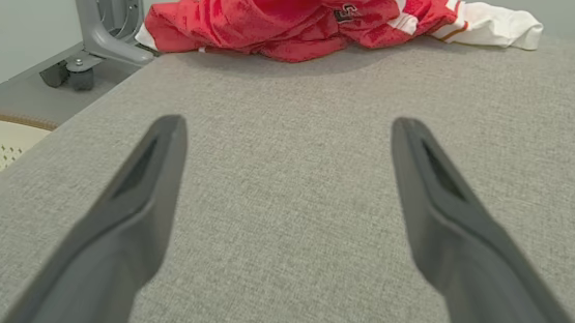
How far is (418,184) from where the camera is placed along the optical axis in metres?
0.089

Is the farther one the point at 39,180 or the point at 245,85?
the point at 245,85

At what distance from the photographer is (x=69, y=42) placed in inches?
38.24

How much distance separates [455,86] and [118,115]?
24.6 centimetres

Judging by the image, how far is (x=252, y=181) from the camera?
0.292 m

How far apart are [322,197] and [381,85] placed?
12.8cm

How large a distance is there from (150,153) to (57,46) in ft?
3.199

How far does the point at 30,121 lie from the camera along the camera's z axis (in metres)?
0.688

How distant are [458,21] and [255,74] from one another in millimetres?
173

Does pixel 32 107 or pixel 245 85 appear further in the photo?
pixel 32 107

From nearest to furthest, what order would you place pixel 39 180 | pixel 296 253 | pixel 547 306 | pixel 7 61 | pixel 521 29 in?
1. pixel 547 306
2. pixel 296 253
3. pixel 39 180
4. pixel 521 29
5. pixel 7 61

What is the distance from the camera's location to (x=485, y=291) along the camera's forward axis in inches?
2.79

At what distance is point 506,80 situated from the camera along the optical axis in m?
0.389

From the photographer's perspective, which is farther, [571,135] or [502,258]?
[571,135]

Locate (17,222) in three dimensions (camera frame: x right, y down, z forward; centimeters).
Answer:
(-14.6, 3.2, 27.6)

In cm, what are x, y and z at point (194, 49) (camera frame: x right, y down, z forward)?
(-7.8, -9.8, 42.5)

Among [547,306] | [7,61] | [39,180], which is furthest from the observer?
[7,61]

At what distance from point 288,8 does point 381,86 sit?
0.295 ft

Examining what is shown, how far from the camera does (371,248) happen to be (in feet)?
0.851

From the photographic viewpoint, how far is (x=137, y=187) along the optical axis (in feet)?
0.276

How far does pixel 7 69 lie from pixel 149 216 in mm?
926

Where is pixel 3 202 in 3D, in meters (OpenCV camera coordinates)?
(-0.162, 0.023, 0.289)

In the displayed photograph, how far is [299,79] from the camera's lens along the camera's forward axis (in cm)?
37.8
